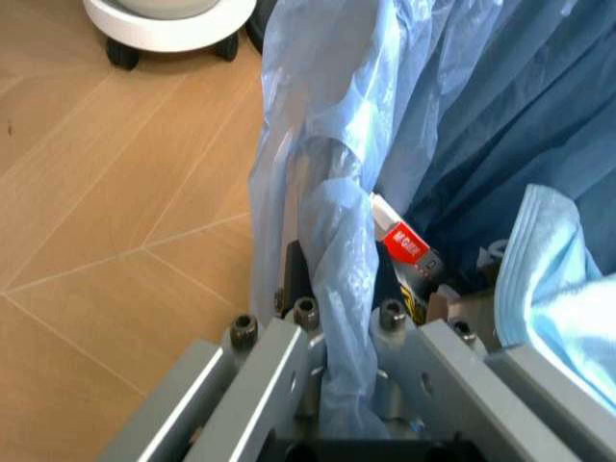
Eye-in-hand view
Query: Please determine how far apart the surface at [40, 100] and the surface at [65, 128] are. Use m.
Result: It comes to 0.090 metres.
Query: Let me know how far beyond the surface at [34, 191] the surface at [60, 88] sits along the viewing direction. Use m.
Result: The surface at [60, 88] is 0.110 metres farther back.
Query: Work out how far the surface at [64, 419] is from the camera's viewpoint. Use m.
Result: I'd estimate 0.414 metres.
Query: Tell me the distance from the viewpoint to the surface at [65, 128]. Use m.
Result: That's 0.619 metres.
Query: How much distance lies between the surface at [64, 419] and the surface at [124, 200], point to point, in m?
Result: 0.275 metres
Query: Compute the depth of the surface at [40, 100] in camera coordinates. Use m.
Result: 0.644 metres, roughly.
